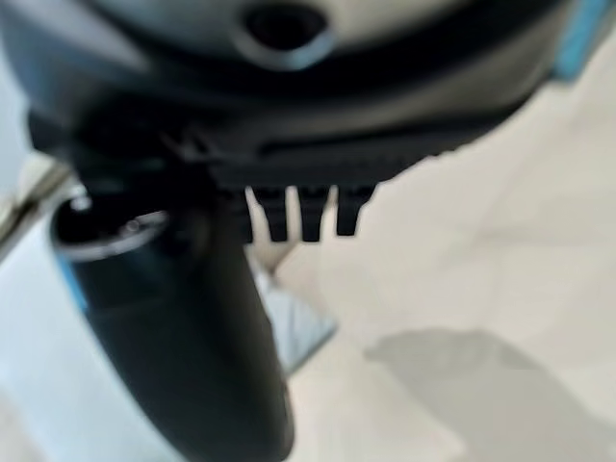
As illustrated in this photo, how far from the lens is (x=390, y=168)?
72mm

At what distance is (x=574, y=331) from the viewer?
242 millimetres

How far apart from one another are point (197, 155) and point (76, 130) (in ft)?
0.075

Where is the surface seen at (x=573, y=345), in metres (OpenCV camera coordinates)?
(0.222, 0.086, 0.238)

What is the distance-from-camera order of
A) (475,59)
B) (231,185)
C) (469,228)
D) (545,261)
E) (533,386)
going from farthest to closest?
(469,228) → (545,261) → (533,386) → (231,185) → (475,59)

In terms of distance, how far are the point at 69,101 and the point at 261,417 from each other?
98mm

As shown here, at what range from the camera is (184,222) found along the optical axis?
6.4 centimetres

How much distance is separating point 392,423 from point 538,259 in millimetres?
219

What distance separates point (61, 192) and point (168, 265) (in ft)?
2.023

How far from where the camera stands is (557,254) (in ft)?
0.921

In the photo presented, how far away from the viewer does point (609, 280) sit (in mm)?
245

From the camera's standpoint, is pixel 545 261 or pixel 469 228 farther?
pixel 469 228

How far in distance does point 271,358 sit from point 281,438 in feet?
0.107

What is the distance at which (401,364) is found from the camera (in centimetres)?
31.3

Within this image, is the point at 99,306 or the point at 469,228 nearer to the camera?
the point at 99,306

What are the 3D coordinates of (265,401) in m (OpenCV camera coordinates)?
(-0.013, 0.053, 0.096)

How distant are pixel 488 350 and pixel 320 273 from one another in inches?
10.01

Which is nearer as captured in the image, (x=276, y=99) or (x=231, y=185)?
(x=276, y=99)

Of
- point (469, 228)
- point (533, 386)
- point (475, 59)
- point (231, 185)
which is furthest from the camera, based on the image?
point (469, 228)

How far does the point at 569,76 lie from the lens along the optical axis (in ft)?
1.265

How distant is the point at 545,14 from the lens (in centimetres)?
4.5

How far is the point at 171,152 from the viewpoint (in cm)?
5.8

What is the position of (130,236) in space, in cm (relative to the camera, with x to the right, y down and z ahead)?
(-3.7, -0.1, 6.1)
